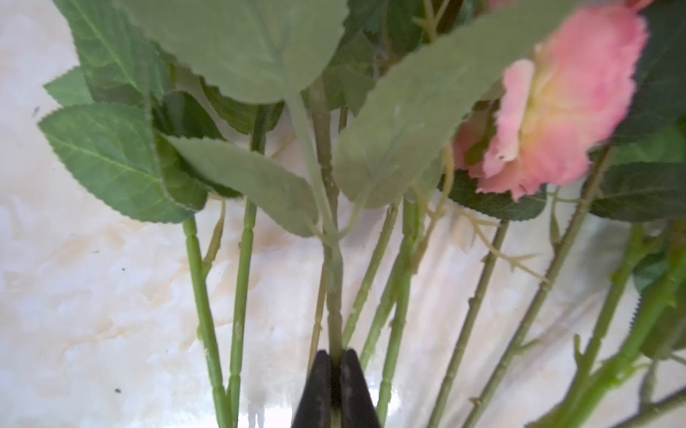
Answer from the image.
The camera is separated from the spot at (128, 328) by 14 cm.
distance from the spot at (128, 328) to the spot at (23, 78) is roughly 12 cm
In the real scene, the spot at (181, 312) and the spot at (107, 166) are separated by 7 cm, point to point.
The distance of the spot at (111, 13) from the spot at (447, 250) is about 17 cm.
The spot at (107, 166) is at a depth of 9 cm.
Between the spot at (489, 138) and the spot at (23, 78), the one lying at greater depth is the spot at (23, 78).
